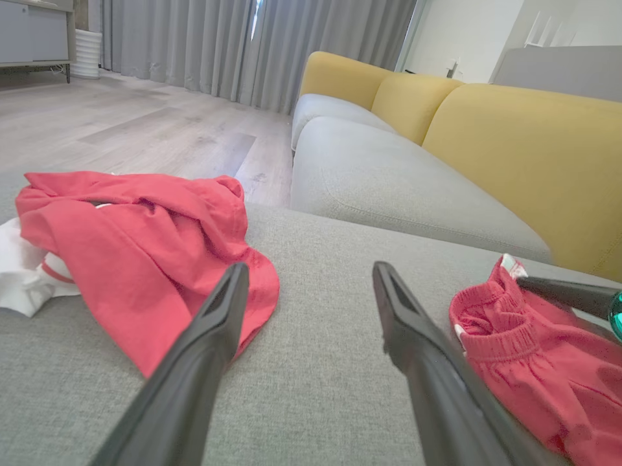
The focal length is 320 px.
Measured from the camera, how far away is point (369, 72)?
2.571m

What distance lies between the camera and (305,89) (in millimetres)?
2684

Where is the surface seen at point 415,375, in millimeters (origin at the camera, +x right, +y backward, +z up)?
(25, -73, -34)

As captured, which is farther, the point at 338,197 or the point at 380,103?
the point at 380,103

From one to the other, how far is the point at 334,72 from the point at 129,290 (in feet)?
9.040

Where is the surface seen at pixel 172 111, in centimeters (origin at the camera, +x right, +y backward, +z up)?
(-102.0, -233.5, 89.2)

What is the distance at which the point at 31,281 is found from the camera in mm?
173

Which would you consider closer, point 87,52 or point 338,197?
point 338,197

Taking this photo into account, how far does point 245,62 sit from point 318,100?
161.2 centimetres

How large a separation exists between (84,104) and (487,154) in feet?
7.392

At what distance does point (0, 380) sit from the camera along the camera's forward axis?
0.145 meters

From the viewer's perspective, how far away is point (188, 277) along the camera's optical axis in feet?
0.679

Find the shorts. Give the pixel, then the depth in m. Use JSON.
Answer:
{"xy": [541, 363], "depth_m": 0.201}

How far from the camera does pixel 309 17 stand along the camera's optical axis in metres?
3.128

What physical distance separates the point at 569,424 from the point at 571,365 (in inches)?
2.45

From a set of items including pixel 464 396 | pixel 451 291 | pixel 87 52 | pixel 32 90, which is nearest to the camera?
pixel 464 396

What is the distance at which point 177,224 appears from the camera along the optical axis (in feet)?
0.748

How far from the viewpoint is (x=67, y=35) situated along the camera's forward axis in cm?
219.4
